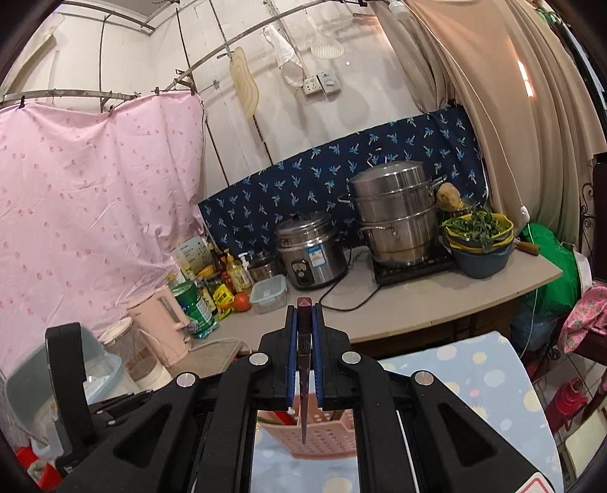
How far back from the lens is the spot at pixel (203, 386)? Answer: 6.7 cm.
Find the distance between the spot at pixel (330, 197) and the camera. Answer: 104.3 cm.
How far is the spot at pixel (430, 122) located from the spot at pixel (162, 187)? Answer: 125.7 cm or so.
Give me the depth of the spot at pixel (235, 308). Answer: The camera is 93.2 cm from the spot at pixel (235, 308).
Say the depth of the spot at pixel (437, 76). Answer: Close to 69.0 cm.
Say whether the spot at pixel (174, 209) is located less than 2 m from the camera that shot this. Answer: Yes
